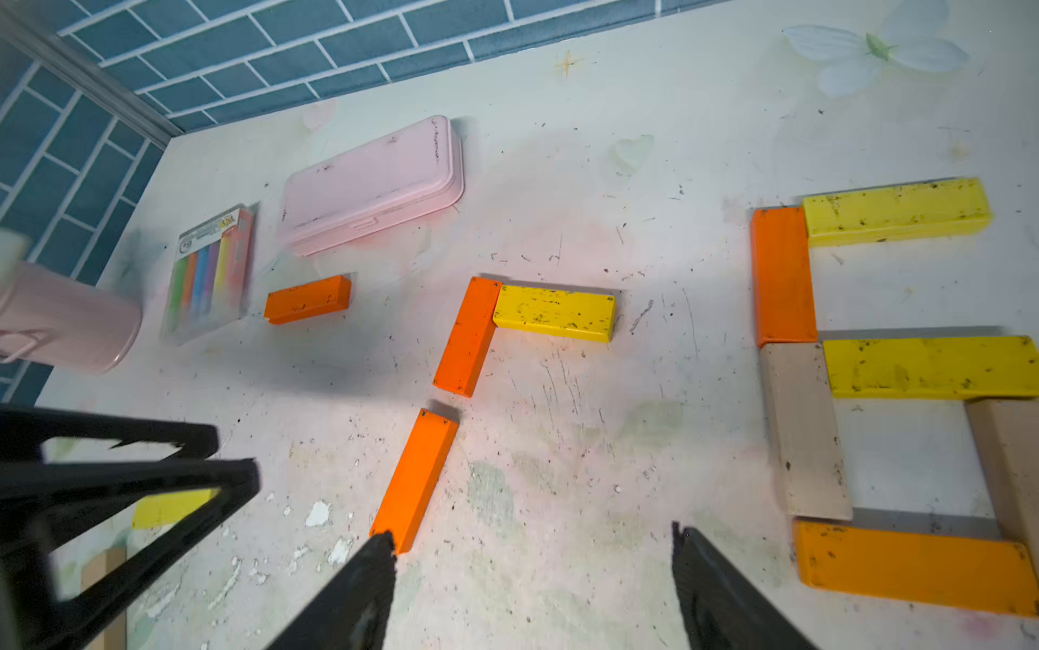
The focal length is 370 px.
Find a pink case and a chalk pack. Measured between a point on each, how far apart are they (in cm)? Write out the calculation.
Pink case: pixel (371, 186), depth: about 35.5 cm
Chalk pack: pixel (208, 271), depth: about 41.3 cm
Gap in the image plane: about 22.0 cm
Depth gap = 41.3 - 35.5 = 5.8 cm
Distance = sqrt(gap in the image plane^2 + depth gap^2) = sqrt(22.0^2 + 5.8^2) = 22.8 cm
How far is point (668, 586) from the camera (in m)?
0.208
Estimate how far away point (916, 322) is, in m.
0.214
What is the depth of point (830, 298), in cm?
23.2
